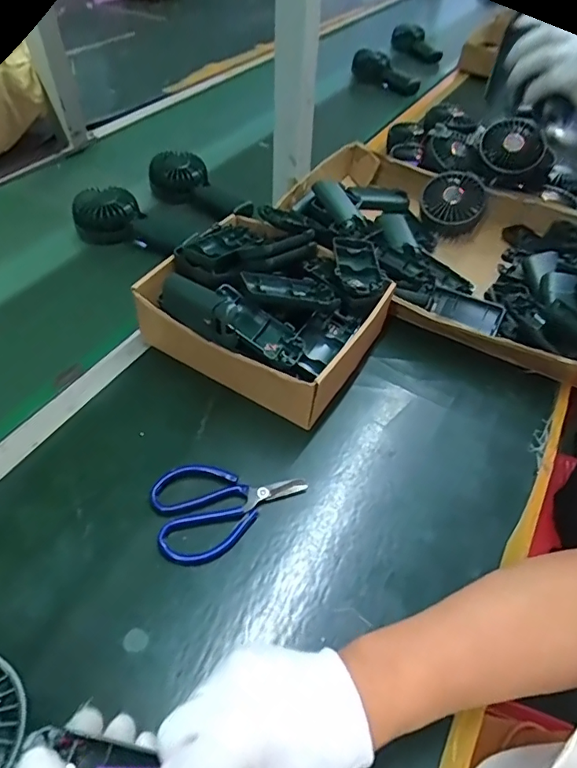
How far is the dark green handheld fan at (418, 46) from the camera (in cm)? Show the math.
Opposite edges: (392, 32), (442, 55)
Actual span ≈ 14.8 cm
Span in pixels = √((442 - 392)² + (55 - 32)²) = 55 px
Focal length ≈ 510 px
Distance from the camera = focal length · actual span / span in pixels = 510 · 14.8 / 55 = 137.2 cm
